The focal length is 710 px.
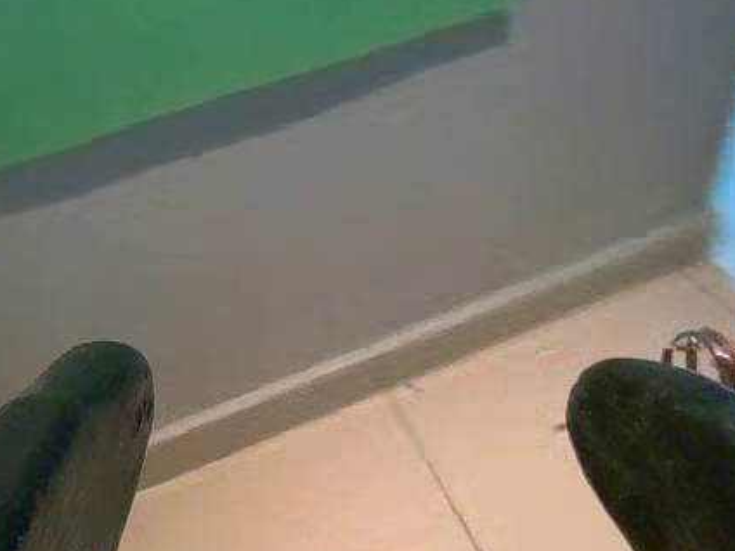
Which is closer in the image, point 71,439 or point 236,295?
point 71,439

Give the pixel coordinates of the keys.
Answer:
(721, 363)

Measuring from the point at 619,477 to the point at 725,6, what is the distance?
1.00 m

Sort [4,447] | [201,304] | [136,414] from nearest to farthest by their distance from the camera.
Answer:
[4,447], [136,414], [201,304]

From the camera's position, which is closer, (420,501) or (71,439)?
(71,439)

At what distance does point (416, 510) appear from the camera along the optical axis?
3.111 feet

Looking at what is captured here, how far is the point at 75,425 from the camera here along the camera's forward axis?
73 mm

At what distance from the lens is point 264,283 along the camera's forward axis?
89.9 centimetres

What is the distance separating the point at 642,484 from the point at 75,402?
6.9cm

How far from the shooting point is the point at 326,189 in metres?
0.85

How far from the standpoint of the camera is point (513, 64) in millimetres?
853

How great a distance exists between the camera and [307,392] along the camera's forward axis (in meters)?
1.03

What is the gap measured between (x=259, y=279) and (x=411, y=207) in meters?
0.22

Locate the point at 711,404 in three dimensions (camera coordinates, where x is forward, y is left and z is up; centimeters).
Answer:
(8.0, -3.8, -1.5)

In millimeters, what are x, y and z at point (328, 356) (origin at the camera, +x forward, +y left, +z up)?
(1025, 58, -119)

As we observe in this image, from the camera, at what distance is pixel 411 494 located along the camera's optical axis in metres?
0.96

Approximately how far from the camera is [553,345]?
44.11 inches

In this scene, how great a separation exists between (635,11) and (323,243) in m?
0.46
